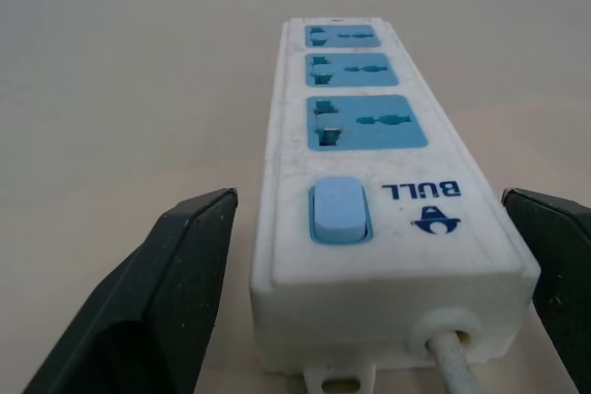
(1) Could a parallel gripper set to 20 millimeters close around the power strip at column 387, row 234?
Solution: no
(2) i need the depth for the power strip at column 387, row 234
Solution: Looks like 3.2 inches.
